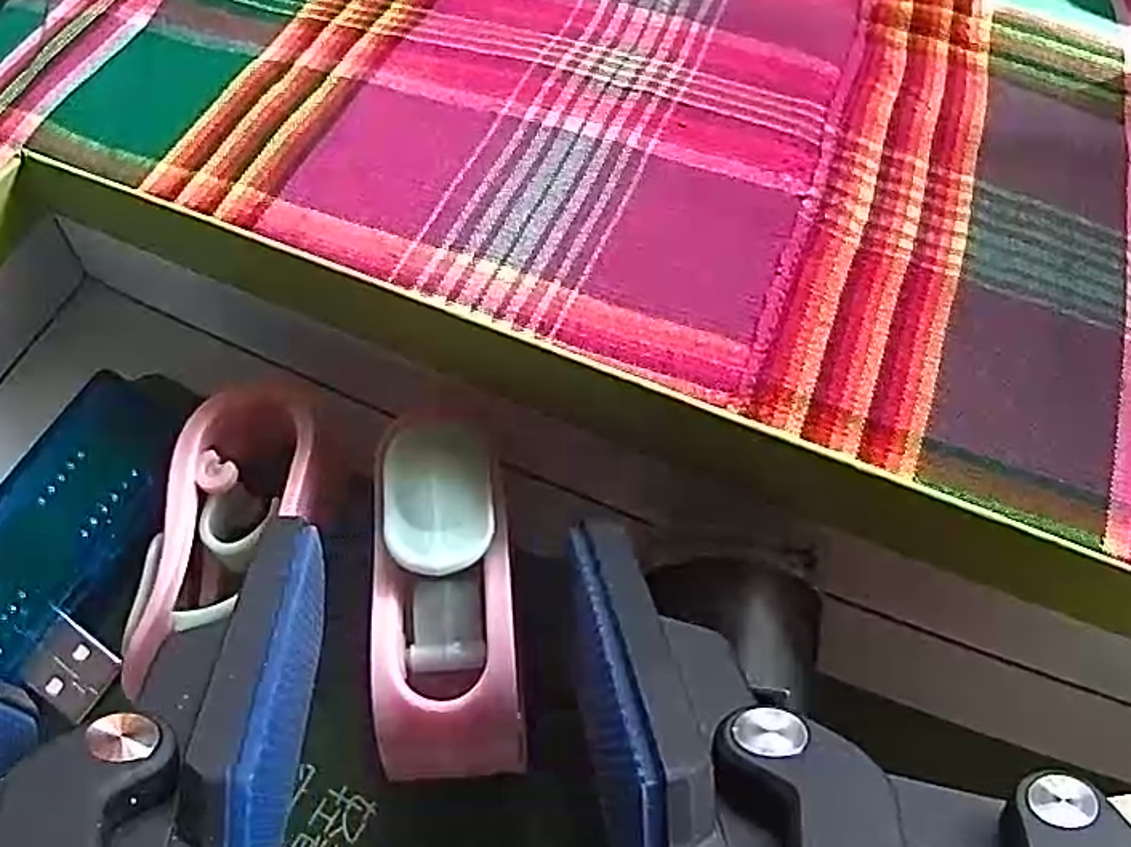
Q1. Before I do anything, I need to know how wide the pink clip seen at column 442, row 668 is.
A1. 1.7 centimetres

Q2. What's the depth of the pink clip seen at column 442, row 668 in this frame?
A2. 11.6 centimetres

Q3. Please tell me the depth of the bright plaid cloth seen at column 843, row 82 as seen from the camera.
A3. 20.0 centimetres

